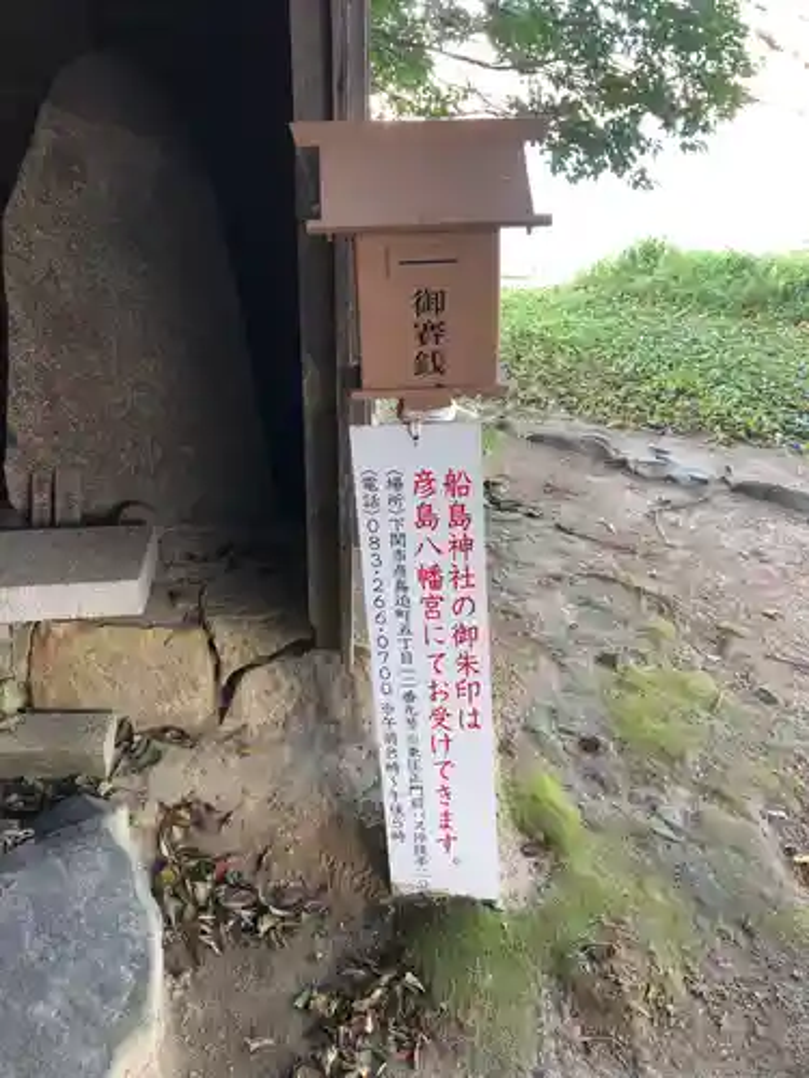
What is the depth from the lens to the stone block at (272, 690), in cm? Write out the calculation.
Opposite edges: (223, 725), (322, 654)
Physical size across the view ≈ 39.2 cm
Size in pixels = √((322 - 223)² + (725 - 654)²) = 122 px
Focal length ≈ 1050 px
Distance from the camera = focal length × physical size / size in pixels = 1050 × 39.2 / 122 = 337.4 cm
